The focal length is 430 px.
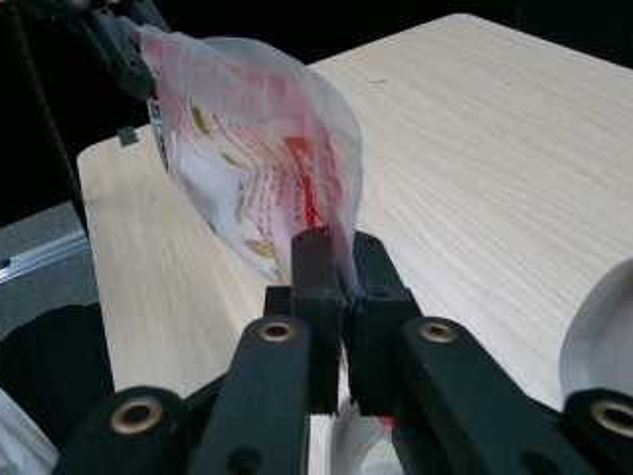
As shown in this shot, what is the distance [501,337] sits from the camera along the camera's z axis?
285mm

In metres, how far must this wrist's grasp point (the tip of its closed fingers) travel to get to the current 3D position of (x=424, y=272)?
0.231

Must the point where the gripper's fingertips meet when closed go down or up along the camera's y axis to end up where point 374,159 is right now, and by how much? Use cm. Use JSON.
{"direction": "up", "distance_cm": 8.5}

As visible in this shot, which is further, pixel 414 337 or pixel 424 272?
pixel 424 272

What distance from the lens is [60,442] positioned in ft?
1.113

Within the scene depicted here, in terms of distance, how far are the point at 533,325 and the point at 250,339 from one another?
271 mm

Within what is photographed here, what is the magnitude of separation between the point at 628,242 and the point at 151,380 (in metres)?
0.359

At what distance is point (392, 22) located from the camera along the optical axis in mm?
1358

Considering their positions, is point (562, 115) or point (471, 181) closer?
point (471, 181)

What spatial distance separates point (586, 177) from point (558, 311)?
15.1 cm

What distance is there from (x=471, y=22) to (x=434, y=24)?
2.05 inches

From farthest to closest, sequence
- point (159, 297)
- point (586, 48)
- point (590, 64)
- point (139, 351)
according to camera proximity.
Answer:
point (586, 48) → point (590, 64) → point (159, 297) → point (139, 351)

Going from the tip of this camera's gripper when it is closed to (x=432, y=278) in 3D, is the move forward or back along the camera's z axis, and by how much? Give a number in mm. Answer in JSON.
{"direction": "forward", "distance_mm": 212}

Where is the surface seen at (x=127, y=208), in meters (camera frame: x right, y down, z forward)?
(-0.192, -0.029, 0.428)

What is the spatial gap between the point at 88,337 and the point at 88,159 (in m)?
0.221

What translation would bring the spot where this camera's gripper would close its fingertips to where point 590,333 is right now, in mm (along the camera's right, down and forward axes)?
(84, 24, 29)

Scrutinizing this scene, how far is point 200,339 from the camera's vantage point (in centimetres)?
31.0

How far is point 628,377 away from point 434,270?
19.7 centimetres

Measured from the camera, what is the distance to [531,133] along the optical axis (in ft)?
1.416

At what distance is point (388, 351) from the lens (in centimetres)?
7.9

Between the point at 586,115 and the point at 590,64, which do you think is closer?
the point at 586,115

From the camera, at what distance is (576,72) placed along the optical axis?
1.637 feet

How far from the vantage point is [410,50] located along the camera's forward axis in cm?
59.1

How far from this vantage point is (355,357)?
0.270 ft

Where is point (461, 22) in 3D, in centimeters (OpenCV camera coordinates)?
(21.1, -31.2, 63.2)

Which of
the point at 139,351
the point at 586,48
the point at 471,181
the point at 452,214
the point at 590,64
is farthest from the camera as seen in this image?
the point at 586,48

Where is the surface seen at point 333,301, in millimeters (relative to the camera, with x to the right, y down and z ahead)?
(3, 12, 78)
